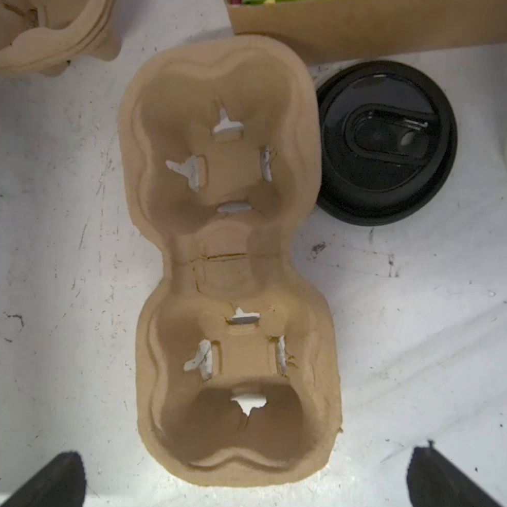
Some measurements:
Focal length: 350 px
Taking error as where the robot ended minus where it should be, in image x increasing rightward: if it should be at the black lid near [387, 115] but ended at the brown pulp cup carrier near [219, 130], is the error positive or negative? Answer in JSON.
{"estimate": "negative"}

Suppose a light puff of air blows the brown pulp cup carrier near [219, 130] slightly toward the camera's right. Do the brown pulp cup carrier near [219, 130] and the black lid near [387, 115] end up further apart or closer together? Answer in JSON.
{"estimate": "closer together"}

